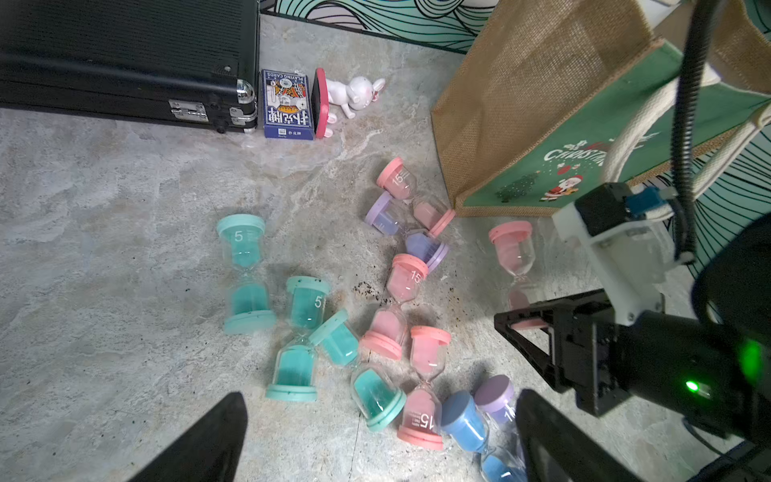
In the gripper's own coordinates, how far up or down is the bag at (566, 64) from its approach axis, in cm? up: 11.5 centimetres
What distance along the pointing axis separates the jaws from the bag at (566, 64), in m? 0.218 metres
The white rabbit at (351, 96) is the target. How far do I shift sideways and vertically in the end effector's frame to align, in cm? left: 3.7 centimetres / up: 9.3 centimetres
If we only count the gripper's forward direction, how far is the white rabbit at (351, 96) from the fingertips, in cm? 34.4 centimetres
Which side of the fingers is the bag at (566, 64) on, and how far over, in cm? right: 16.5 centimetres
